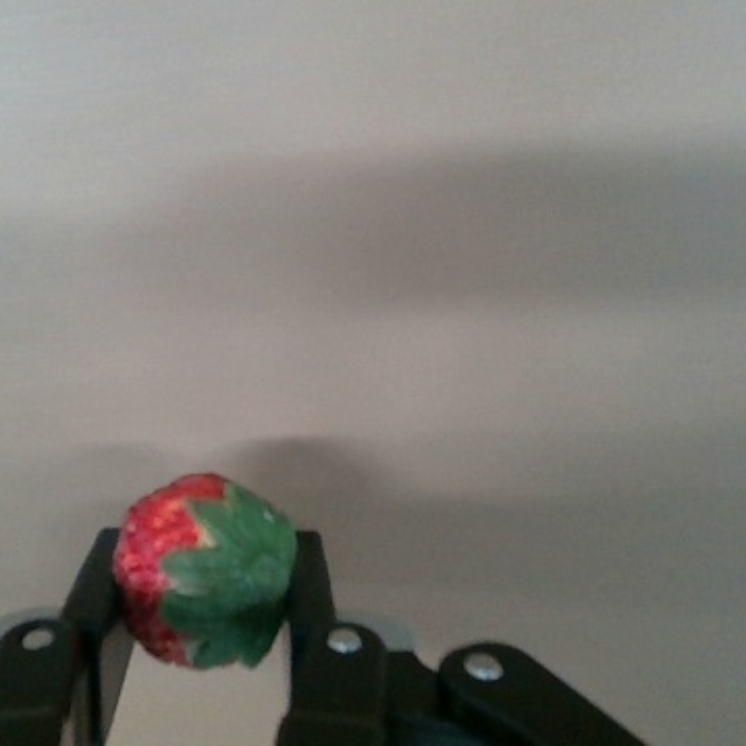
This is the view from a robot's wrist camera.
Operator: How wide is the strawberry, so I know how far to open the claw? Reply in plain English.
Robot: Something like 2.9 cm.
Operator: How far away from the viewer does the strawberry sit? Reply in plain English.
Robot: About 13.0 cm from the camera.
